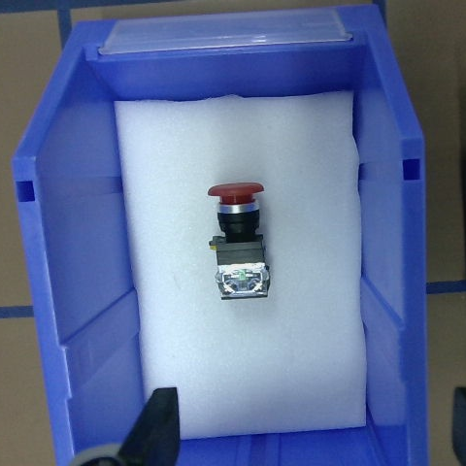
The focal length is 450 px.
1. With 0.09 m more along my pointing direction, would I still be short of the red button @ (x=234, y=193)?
Yes.
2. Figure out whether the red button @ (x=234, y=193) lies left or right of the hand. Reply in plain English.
Horizontally, the red button @ (x=234, y=193) is offset from the gripper to the left.
